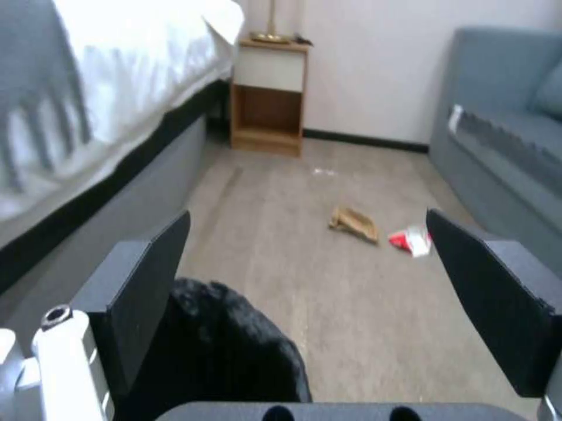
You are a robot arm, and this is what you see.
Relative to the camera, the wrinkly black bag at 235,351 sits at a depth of 366 millimeters.
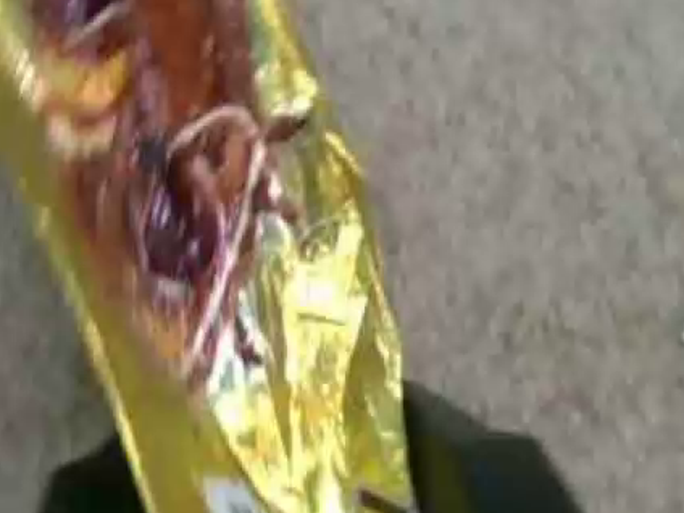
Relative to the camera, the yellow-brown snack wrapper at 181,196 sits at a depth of 114 millimeters.
